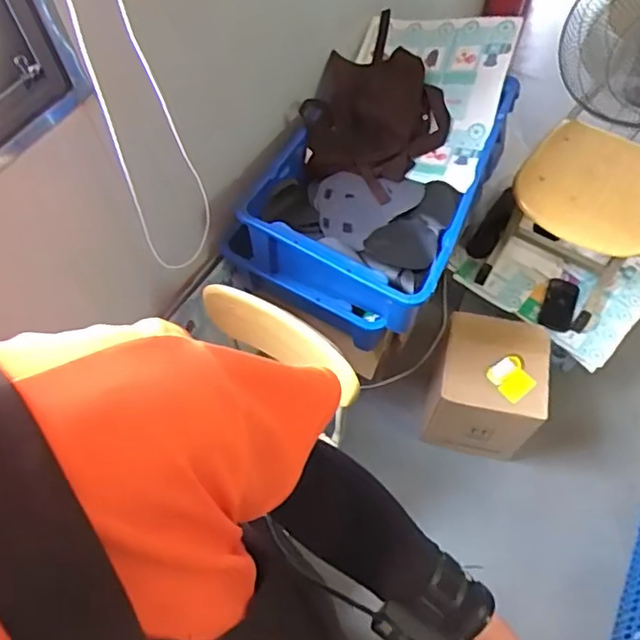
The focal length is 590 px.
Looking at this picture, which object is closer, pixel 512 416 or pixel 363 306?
pixel 363 306

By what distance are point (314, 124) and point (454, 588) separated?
1.09 m

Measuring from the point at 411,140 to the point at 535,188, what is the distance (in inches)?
13.48

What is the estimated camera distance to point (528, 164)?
1.48m

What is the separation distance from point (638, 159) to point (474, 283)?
0.51 m

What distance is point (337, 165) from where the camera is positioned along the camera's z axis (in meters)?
1.31

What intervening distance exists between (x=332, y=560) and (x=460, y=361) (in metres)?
0.94

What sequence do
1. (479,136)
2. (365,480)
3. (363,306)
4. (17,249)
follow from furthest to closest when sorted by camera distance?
(479,136)
(363,306)
(17,249)
(365,480)

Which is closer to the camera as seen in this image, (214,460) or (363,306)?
(214,460)

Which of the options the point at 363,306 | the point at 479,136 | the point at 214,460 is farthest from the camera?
the point at 479,136

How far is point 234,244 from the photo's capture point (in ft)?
4.33

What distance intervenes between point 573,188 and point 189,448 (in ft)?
4.61

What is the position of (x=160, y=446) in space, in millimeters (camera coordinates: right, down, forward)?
(-67, 53, 245)

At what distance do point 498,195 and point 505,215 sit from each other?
71 mm

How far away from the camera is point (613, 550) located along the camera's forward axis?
146.6 cm

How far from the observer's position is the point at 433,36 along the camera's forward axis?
4.629 feet

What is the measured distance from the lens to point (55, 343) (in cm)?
27.9

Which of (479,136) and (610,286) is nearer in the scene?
(479,136)

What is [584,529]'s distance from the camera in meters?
1.51

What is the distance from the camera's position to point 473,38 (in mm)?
1379

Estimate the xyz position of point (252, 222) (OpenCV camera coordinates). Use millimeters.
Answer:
(-133, -192, 1158)

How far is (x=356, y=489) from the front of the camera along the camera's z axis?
1.804 feet

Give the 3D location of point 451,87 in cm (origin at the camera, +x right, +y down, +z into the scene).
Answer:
(31.1, -54.8, 139.1)
